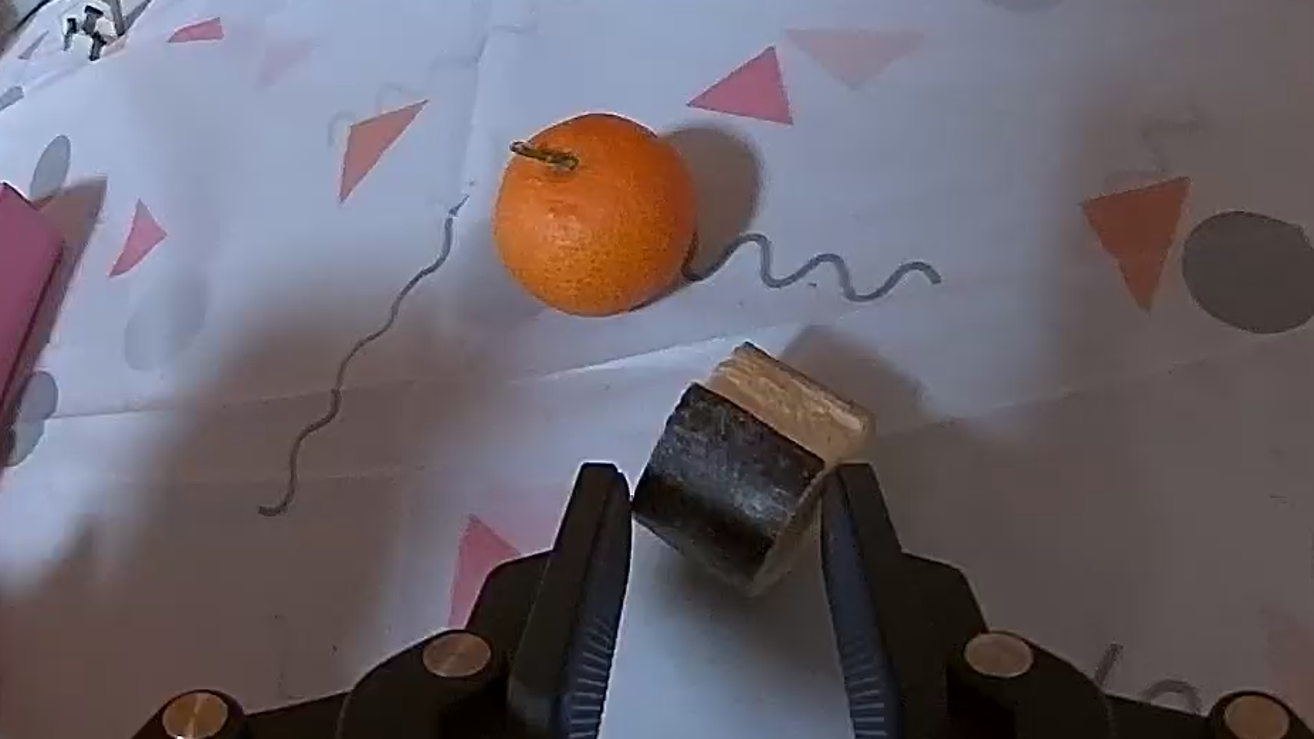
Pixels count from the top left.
For the orange seen at <596, 203>, the width is 3.7 centimeters.
